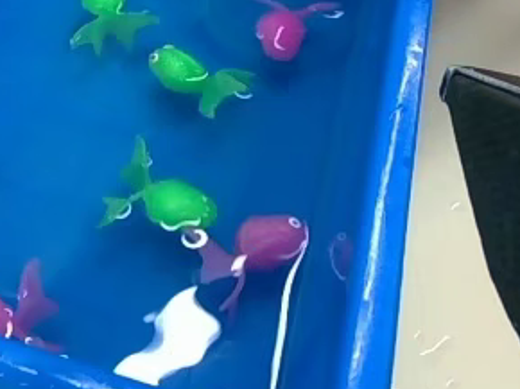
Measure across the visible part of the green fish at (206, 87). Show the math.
Real span ≈ 3.5 cm
Edges: (151, 68), (239, 98)
Span in pixels = √((239 − 151)² + (98 − 68)²) = 93 px
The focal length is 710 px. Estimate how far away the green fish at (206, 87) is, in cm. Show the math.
Depth = focal length × real span ÷ span in pixels = 710 × 3.5 ÷ 93 = 26.7 cm
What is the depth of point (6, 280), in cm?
22.3
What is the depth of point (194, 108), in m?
0.26
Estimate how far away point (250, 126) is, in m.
0.26
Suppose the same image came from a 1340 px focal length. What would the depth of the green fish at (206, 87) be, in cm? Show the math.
Depth = focal length × real span ÷ span in pixels = 1340 × 3.5 ÷ 93 = 50.4 cm
